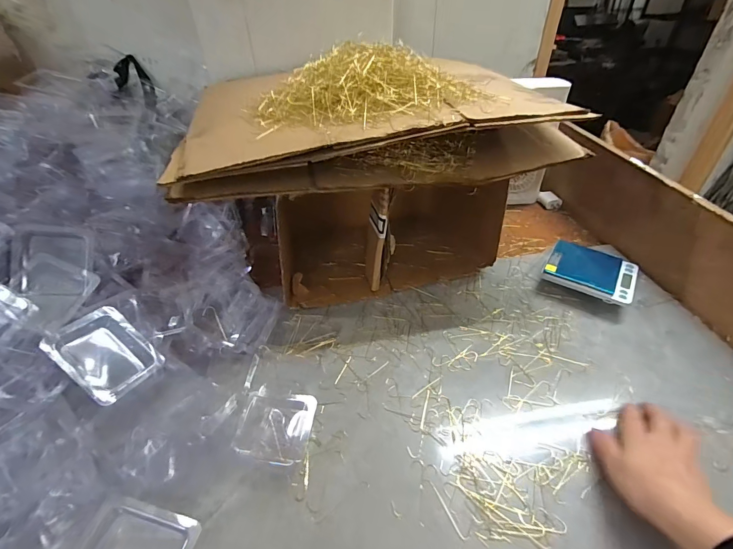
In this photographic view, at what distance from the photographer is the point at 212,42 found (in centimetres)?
64.0

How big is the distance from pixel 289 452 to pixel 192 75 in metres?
0.786

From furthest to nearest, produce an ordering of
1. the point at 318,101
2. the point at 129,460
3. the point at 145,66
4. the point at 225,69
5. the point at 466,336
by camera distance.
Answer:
the point at 145,66, the point at 225,69, the point at 466,336, the point at 318,101, the point at 129,460

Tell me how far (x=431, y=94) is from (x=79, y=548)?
0.607 m

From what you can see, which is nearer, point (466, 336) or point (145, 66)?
point (466, 336)

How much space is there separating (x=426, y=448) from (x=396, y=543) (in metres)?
0.098

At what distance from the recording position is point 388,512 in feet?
1.206

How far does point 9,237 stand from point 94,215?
0.309ft

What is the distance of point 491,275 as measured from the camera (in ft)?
2.117

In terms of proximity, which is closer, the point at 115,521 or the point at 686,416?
the point at 115,521

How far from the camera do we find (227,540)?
1.161 feet

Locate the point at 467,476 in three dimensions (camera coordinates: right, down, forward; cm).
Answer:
(10.7, 21.5, 39.3)

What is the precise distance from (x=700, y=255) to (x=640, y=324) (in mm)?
140

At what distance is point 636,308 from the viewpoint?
575mm

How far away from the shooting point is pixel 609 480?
370mm

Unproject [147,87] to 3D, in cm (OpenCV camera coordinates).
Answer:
(-46.1, -39.4, 77.9)

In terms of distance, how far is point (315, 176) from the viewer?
1.535ft

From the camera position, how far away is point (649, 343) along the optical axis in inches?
20.75

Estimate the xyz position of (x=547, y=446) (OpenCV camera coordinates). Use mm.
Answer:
(203, 194, 415)

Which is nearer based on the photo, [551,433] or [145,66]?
[551,433]

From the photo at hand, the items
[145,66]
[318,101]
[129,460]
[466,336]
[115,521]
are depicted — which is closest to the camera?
[115,521]

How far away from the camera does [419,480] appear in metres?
0.391

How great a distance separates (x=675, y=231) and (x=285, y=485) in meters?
0.685
